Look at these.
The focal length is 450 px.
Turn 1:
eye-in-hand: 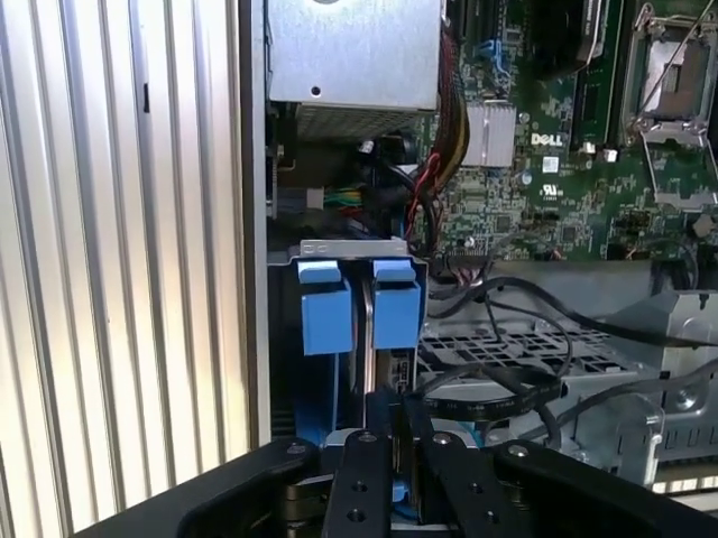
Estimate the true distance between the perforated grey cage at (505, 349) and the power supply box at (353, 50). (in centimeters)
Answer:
It's about 24.1 cm.
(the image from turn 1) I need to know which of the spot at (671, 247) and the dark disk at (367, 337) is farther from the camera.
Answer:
The spot at (671, 247), I'd say.
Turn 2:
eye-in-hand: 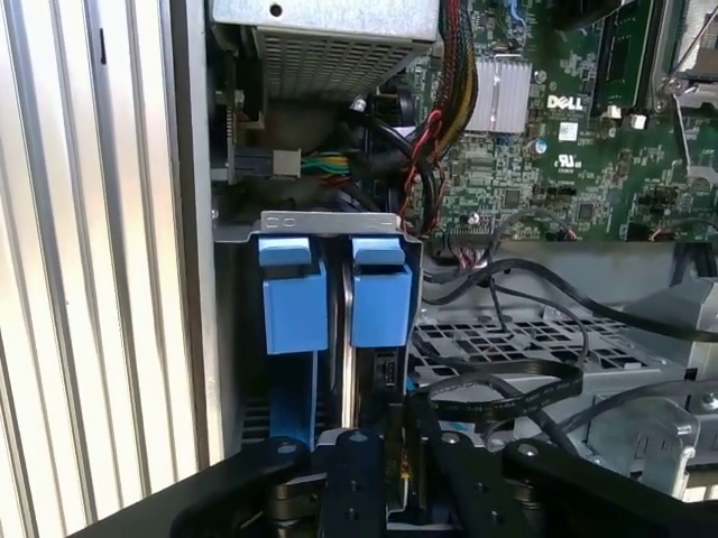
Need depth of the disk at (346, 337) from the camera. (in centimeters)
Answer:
Around 16.1 cm.
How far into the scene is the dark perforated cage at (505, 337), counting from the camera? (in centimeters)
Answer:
Roughly 29.2 cm from the viewpoint.
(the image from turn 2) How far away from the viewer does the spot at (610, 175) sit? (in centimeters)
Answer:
That's 31.1 cm.
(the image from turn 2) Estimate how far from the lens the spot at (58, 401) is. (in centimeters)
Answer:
Depth: 28.7 cm.
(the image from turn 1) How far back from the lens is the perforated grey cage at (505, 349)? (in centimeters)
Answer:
I'd say 32.4 cm.
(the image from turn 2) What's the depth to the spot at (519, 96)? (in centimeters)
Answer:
It's 27.7 cm away.
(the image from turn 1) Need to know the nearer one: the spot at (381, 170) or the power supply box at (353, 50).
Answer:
Pretty sure it's the power supply box at (353, 50).
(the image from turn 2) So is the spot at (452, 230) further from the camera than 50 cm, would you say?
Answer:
no
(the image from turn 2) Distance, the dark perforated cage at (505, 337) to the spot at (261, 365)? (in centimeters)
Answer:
My estimate is 15.9 cm.
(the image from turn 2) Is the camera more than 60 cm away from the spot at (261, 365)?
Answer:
no
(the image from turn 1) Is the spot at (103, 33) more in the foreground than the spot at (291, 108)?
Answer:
no
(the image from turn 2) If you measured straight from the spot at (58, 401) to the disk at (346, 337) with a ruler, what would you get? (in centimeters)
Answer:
They're about 23.7 cm apart.
